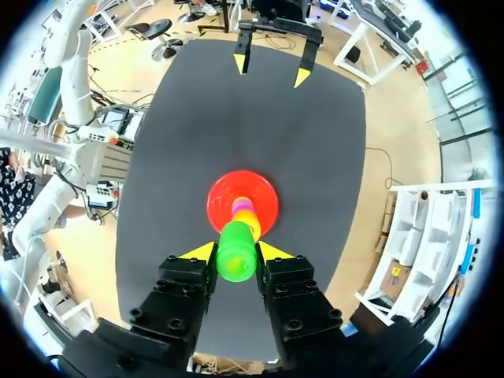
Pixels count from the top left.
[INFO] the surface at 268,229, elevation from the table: 2 centimeters
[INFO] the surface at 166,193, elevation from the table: 0 centimeters
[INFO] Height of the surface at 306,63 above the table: 23 centimeters
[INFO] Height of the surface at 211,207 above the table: 2 centimeters
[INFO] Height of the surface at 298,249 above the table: 0 centimeters
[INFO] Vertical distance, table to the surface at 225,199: 2 centimeters
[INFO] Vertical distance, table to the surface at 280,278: 33 centimeters
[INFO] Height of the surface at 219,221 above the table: 2 centimeters
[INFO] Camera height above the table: 41 centimeters
